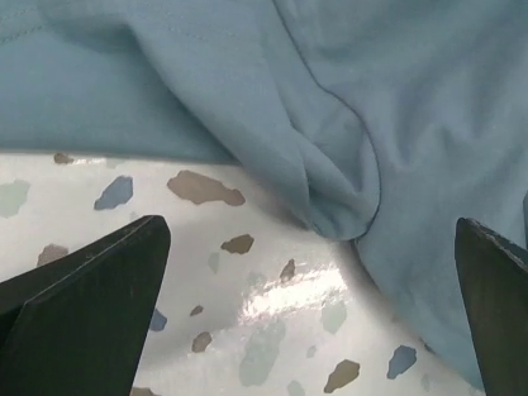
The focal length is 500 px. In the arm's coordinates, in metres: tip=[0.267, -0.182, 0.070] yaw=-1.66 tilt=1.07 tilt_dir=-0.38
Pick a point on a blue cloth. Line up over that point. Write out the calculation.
Blue cloth: pixel (421, 30)
Where the gripper would land: (245, 228)
Error right in the image ≈ 0.074 m
Error up in the image ≈ 0.092 m
Image right, in the arm's axes = (cos(yaw), sin(yaw)) = (cos(-1.66), sin(-1.66)) = (-0.089, -0.996)
Image up, in the arm's axes = (-sin(yaw), cos(yaw)) = (0.996, -0.089)
Move = error right × image right + error up × image up = 0.074 × (-0.089, -0.996) + 0.092 × (0.996, -0.089) = (0.085, -0.082) m
Goal = tip + move = (0.267, -0.182) + (0.085, -0.082) = (0.352, -0.264) m
Distance to move = √(0.085² + (-0.082)²) = 0.118 m
Lined up already (within 0.02 m)? 0.118 ≥ 0.02, so no
